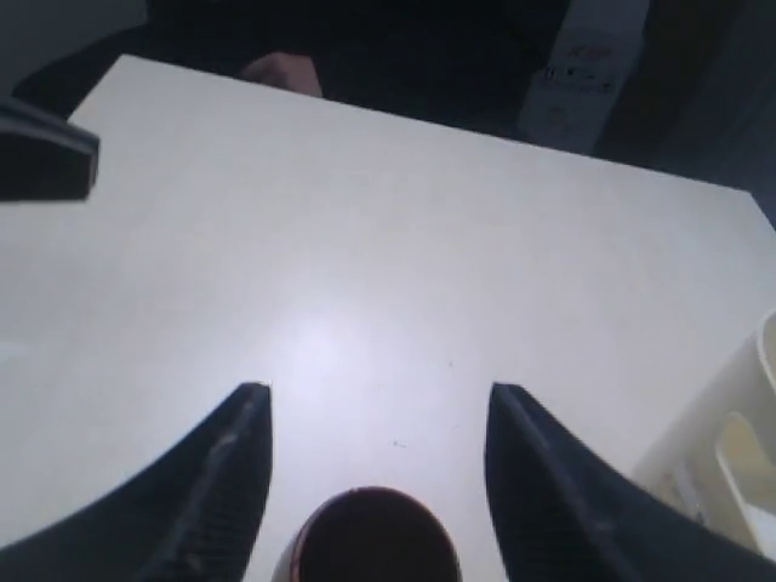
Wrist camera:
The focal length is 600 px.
Gripper-to-wooden cup seen at (375, 541) alignment offset, please. Answer in millimetres. Count right and up as positive.
Answer: [-3, -138]
Looking down the gripper's axis, how far ahead of the tips is the wooden cup seen at (375, 541) in millimetres?
Answer: 108
